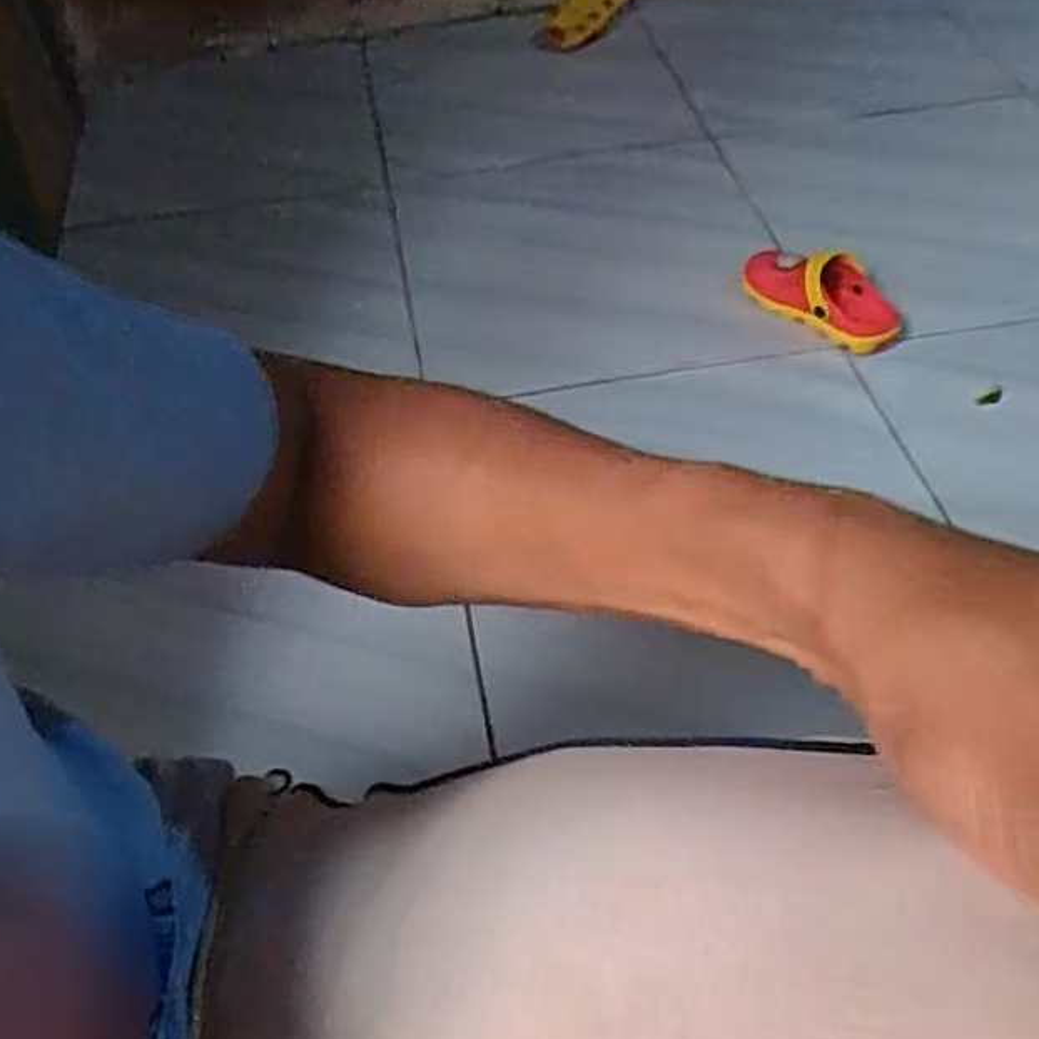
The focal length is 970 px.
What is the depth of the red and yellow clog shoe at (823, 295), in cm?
93.1
